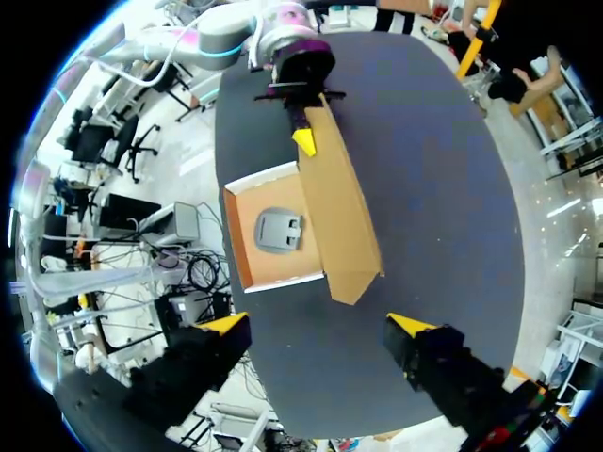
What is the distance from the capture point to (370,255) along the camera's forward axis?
0.17 metres

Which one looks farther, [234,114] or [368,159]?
[234,114]

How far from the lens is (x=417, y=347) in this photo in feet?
0.23

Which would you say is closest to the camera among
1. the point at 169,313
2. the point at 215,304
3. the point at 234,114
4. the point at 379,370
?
the point at 379,370

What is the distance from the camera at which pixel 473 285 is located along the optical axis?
11.93 inches

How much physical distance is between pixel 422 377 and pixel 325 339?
11.93 inches

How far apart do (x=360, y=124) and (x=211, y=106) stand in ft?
5.53

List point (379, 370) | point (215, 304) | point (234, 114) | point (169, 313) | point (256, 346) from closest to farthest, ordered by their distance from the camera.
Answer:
point (379, 370) → point (256, 346) → point (234, 114) → point (169, 313) → point (215, 304)

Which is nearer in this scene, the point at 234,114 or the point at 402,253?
the point at 402,253

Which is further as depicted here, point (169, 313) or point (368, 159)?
point (169, 313)

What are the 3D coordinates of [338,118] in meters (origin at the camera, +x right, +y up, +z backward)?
(0.049, 0.257, -0.351)

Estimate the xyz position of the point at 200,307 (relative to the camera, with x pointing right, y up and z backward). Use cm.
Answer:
(-67.2, -38.6, -96.9)

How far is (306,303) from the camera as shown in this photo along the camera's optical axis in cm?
34.6

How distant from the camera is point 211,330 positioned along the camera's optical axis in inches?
3.15

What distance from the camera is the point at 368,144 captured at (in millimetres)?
342

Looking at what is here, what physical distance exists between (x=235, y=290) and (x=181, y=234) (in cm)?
83.9

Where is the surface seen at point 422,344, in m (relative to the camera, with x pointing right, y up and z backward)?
(0.048, -0.045, -0.069)

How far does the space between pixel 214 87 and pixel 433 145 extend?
5.385 ft

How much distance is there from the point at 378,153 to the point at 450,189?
0.17 metres

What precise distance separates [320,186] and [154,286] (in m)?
1.40

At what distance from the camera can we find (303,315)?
34.6 centimetres

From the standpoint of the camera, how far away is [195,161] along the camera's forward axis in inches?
49.46

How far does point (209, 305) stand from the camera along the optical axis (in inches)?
41.33
